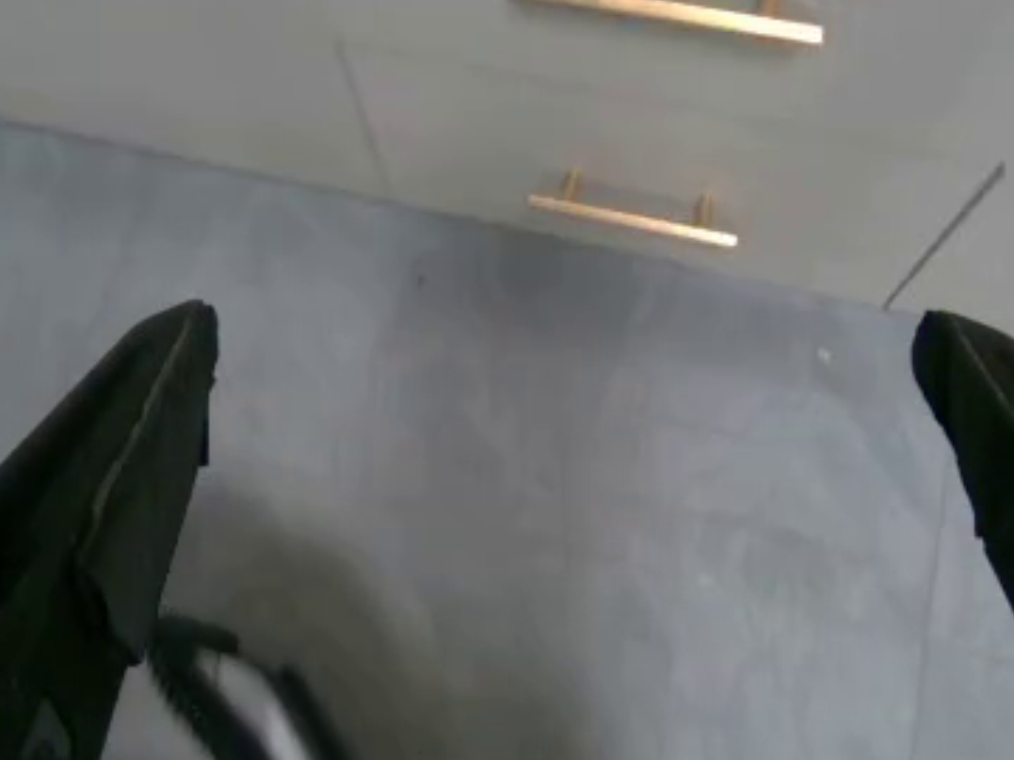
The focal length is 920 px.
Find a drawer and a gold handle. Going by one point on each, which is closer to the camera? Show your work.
Drawer: pixel (837, 204), depth ≈ 64.6 cm
Gold handle: pixel (800, 29), depth ≈ 47.0 cm
Depths: 47.0 < 64.6
Closer to the camera: gold handle
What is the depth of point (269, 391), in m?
0.842
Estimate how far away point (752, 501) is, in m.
0.793
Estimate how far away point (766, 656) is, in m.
0.748
